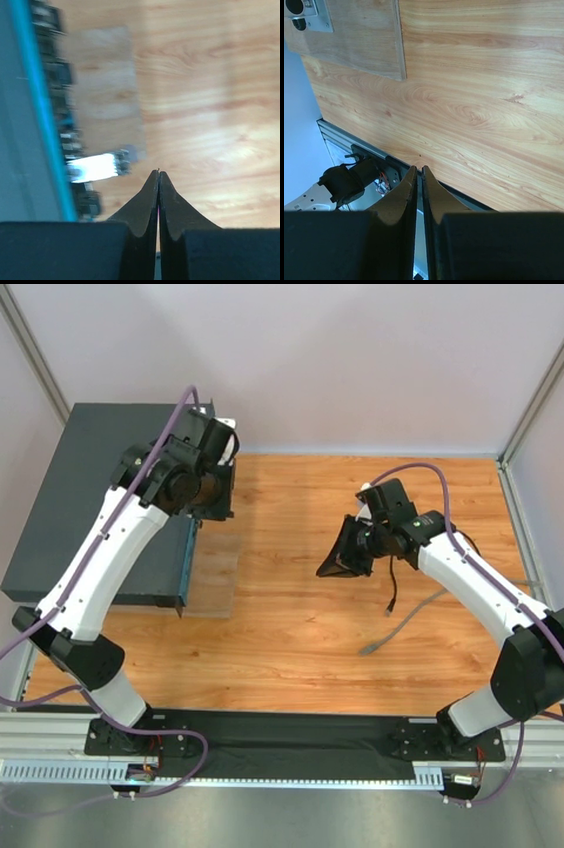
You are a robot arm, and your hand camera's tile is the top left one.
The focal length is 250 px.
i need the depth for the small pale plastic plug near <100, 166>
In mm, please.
Around 136 millimetres.
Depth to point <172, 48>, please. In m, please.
0.41 metres from the camera.
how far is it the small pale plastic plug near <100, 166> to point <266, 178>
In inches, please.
approx 17 inches
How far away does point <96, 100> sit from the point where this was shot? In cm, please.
Approximately 42 centimetres.
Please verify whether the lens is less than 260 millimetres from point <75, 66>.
no
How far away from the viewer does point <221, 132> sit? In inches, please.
Estimated at 17 inches.
